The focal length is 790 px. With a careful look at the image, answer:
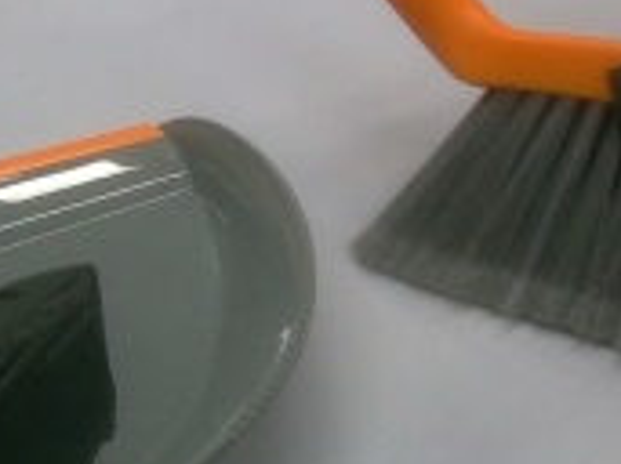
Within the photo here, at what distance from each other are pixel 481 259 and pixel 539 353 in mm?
32

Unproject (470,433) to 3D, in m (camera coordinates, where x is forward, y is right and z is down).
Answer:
(0.186, 0.038, 0.048)

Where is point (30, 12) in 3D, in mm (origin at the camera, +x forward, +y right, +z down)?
(334, -113, -89)

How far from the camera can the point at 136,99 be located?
28.9cm

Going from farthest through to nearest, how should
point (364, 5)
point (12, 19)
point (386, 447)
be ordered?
1. point (364, 5)
2. point (12, 19)
3. point (386, 447)

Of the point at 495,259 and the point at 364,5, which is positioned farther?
the point at 364,5

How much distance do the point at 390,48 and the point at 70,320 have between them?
278 millimetres

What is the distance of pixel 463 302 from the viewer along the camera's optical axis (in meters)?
0.220

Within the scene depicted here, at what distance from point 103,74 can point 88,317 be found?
0.768 ft

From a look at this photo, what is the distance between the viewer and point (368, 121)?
29.1 centimetres

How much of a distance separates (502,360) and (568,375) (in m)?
0.018

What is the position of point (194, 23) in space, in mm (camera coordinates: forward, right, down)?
(340, -48, -88)

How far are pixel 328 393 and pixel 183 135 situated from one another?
0.098 metres

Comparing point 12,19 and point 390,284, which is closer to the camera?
point 390,284

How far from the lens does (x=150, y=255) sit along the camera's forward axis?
0.222m

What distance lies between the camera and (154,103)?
11.37 inches

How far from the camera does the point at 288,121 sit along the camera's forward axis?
11.28 inches

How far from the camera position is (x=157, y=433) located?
178 mm

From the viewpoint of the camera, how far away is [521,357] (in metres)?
0.206

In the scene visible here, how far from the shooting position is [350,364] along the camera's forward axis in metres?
0.200

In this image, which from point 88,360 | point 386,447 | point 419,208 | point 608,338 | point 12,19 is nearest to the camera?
point 88,360

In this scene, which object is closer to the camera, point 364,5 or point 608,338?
point 608,338

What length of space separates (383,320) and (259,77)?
0.438 ft
